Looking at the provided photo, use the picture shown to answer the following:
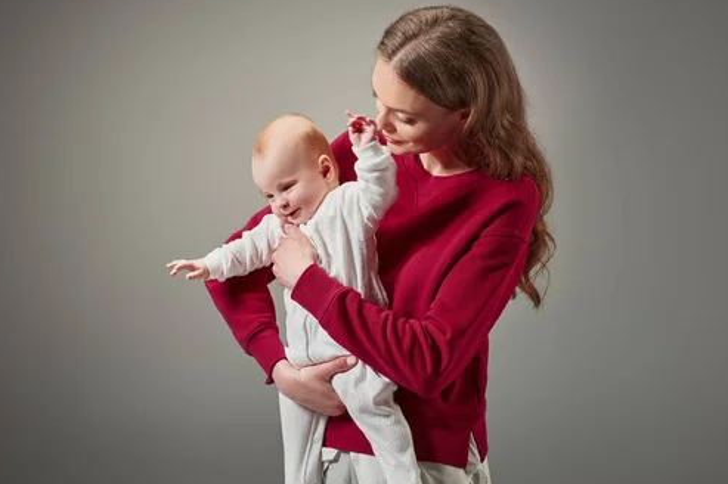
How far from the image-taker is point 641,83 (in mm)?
5164

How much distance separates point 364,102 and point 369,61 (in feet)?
0.79

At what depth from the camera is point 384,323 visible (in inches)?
91.8

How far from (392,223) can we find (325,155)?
0.67ft

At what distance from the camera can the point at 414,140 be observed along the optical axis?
245cm

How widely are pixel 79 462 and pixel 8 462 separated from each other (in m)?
0.27

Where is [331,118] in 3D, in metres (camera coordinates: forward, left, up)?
(5.08, 0.14, 0.51)

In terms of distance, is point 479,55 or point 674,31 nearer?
point 479,55

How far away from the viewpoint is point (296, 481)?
256 cm

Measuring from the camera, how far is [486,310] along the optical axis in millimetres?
2386

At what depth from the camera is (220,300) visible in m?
2.85

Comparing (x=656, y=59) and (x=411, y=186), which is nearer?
(x=411, y=186)

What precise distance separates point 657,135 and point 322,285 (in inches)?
124

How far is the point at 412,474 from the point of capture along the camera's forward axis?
7.89ft

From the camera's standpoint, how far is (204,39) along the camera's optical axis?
17.6 feet

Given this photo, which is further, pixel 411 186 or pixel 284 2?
pixel 284 2

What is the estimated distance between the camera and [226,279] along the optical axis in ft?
9.37

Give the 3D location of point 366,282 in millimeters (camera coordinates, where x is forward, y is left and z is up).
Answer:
(2476, -6, -83)

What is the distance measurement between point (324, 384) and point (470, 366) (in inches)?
12.3

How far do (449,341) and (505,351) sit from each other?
287 centimetres

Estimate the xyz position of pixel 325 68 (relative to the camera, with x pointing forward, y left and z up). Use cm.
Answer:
(521, 16, 74)
